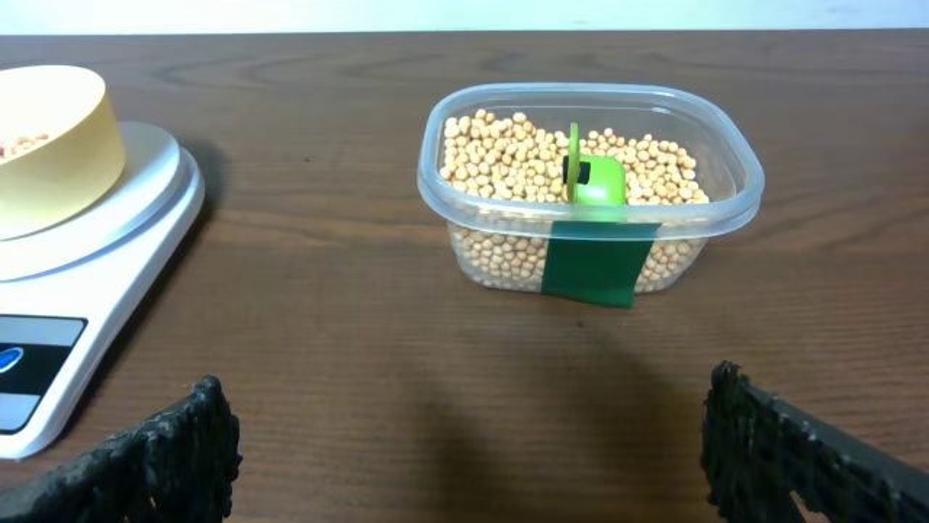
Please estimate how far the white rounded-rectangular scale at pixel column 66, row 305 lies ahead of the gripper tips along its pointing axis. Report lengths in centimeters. 13.0 centimetres
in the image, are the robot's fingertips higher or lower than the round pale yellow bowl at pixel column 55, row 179 lower
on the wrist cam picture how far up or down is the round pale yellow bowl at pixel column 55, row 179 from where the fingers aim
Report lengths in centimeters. 1.1 centimetres up
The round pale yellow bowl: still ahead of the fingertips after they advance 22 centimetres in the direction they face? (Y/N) N
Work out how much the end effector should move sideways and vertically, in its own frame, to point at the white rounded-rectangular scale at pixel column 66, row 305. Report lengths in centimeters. 19.9 centimetres to the left, then 4.7 centimetres down
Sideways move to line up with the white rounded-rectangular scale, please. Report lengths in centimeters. 19.9 centimetres to the left
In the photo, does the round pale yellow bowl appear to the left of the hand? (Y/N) Y
